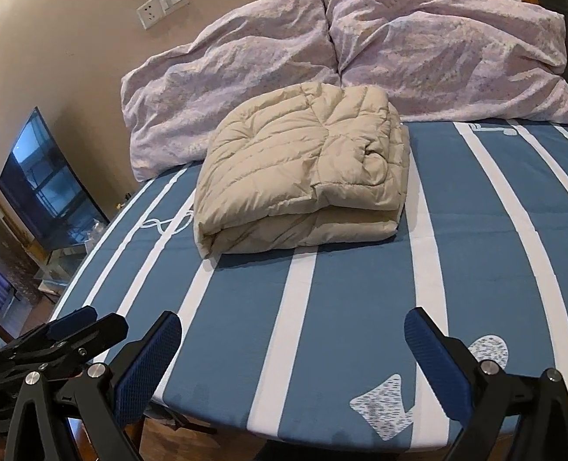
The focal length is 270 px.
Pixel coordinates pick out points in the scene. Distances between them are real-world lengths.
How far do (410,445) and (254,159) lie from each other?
0.321 m

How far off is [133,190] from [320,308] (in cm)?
106.7

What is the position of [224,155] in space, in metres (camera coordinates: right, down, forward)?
(-0.086, -0.107, 0.366)

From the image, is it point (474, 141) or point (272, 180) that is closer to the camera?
point (272, 180)

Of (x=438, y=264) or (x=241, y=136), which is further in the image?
(x=241, y=136)

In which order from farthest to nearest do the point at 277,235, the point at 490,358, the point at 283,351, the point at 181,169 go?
the point at 181,169 > the point at 277,235 > the point at 283,351 > the point at 490,358

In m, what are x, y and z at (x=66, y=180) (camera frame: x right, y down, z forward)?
(-0.926, -0.213, 0.847)

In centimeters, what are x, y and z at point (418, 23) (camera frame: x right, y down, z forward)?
(24.1, -38.1, 33.3)

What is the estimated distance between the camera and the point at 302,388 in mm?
189

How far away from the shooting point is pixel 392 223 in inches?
10.36

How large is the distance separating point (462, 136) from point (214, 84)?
0.530 metres

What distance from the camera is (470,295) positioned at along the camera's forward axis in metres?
0.191

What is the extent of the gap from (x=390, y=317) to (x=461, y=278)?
0.079 meters

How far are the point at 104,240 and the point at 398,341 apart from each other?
2.067 feet

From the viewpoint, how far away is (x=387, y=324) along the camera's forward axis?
0.206 meters

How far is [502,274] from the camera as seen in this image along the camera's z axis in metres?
0.188

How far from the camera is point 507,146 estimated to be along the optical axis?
312mm

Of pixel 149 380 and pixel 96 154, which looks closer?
pixel 149 380

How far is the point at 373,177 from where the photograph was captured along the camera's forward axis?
25.4cm

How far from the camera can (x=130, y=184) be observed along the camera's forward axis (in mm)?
1007

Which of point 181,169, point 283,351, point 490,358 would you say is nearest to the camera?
point 490,358

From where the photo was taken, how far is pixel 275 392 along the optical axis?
0.194 m

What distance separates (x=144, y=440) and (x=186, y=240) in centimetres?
116.2
